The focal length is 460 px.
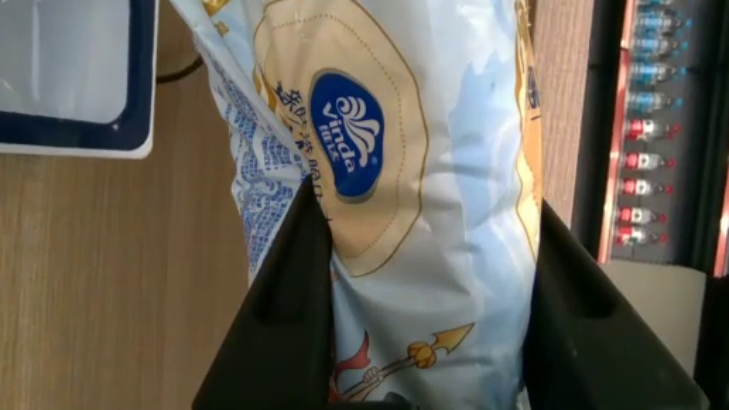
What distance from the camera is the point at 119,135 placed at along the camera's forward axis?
204 millimetres

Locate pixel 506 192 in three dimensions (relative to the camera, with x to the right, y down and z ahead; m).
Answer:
(0.025, -0.002, 0.082)

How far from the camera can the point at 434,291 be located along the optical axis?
0.082 metres

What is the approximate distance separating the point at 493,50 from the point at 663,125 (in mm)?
2114

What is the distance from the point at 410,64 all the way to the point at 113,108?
6.61 inches

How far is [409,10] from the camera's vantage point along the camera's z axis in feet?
0.239

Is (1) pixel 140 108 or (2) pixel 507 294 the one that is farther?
(1) pixel 140 108

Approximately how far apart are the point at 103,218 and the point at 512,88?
9.71 inches

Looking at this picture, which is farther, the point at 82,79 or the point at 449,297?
the point at 82,79

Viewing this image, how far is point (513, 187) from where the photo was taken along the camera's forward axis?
8.3 centimetres

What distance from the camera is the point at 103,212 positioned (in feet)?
0.844

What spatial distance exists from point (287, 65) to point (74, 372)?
0.245 meters

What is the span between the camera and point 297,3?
0.079 m

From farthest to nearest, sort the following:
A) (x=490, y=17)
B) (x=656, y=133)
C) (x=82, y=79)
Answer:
(x=656, y=133) → (x=82, y=79) → (x=490, y=17)

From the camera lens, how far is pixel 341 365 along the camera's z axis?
93 mm

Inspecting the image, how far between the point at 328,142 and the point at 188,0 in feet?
0.142

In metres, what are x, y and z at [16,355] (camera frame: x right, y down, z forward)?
(-0.163, 0.070, 0.218)

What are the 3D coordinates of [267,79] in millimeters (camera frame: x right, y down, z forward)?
(-18, -24, 88)

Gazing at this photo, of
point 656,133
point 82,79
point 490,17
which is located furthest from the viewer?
point 656,133

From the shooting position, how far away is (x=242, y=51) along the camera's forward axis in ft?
0.311

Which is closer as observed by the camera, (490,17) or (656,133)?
(490,17)

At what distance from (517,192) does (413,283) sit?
2.5 cm

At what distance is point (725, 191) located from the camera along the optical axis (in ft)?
5.635
